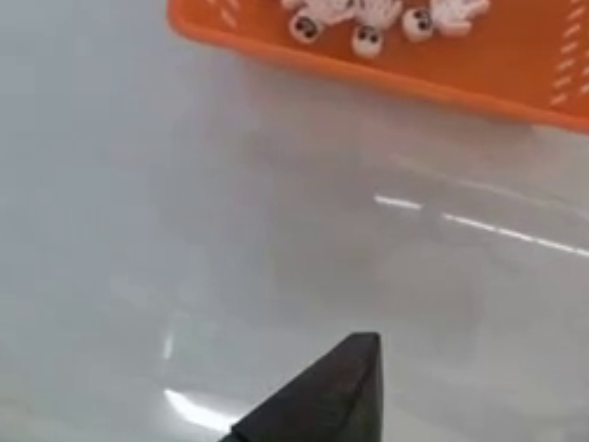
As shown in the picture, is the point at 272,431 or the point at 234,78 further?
the point at 234,78

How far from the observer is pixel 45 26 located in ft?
1.033

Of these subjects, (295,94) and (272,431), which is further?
(295,94)

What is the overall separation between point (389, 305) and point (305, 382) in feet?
0.714

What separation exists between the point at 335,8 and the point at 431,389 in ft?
0.499

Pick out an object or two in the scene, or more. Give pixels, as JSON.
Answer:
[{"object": "orange basket", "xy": [398, 66]}]

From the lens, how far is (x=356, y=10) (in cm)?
29.3

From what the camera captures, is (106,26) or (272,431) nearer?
(272,431)

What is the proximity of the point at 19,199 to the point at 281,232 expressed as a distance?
98 millimetres

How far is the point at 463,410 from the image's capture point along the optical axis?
29.8cm

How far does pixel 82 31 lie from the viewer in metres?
0.314

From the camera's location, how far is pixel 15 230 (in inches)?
12.22

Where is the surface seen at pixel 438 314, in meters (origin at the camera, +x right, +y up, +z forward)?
(0.058, -0.038, 0.301)

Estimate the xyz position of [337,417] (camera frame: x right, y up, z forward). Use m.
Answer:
(0.005, -0.020, 0.078)

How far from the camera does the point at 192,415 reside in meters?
0.303

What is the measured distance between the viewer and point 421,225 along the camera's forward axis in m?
0.304

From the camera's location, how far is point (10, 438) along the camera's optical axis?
1.003 ft

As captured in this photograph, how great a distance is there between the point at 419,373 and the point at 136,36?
0.563 feet
